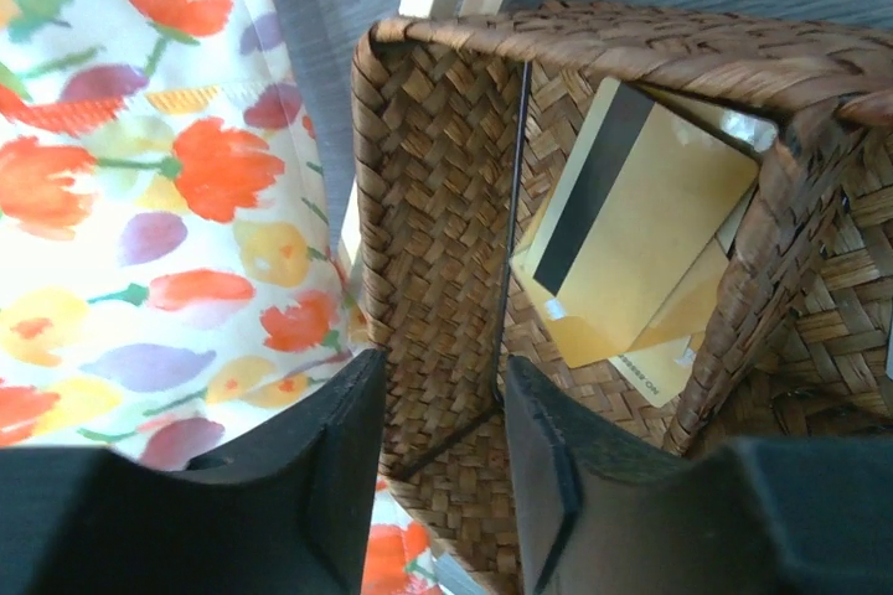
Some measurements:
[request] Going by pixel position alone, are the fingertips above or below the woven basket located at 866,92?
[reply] In the image, the fingertips are below the woven basket located at 866,92.
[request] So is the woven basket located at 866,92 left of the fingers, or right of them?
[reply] Right, I think.
